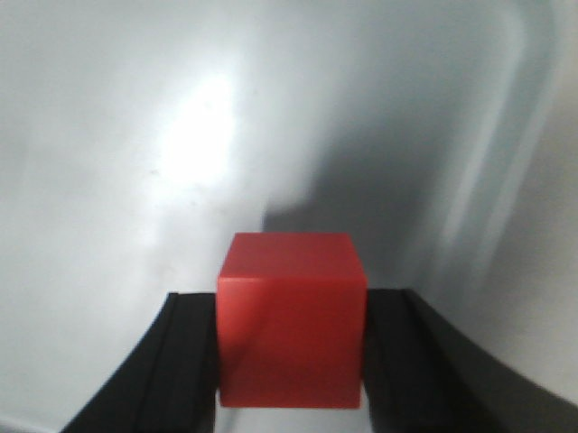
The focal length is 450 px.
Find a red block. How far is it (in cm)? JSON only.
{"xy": [292, 289], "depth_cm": 9.7}
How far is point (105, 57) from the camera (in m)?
0.168
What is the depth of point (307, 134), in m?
0.175
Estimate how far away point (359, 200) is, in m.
0.179
